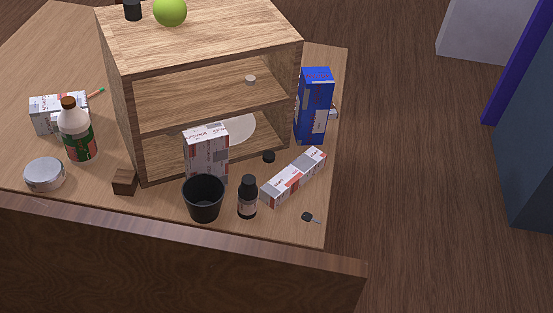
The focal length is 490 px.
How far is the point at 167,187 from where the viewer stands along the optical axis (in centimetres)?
111.9

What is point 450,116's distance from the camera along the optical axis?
93.73 inches

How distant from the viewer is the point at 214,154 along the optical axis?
1.042m

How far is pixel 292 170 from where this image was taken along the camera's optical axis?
44.58 inches

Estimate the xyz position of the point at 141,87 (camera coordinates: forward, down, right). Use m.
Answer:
(1.099, -0.156, -0.302)

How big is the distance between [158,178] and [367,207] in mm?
1054

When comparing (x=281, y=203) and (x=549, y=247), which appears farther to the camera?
(x=549, y=247)

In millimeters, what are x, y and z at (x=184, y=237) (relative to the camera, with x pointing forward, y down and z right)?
(493, 81, -93)

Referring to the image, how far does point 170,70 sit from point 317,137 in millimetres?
450

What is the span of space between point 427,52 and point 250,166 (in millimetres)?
1922

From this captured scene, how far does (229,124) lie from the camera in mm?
1250

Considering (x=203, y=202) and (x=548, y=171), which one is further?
(x=548, y=171)

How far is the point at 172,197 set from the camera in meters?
1.100

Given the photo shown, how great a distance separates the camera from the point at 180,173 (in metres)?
1.129

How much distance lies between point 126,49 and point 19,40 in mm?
724

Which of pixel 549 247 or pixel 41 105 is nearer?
pixel 41 105

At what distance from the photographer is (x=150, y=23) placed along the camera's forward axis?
1009mm
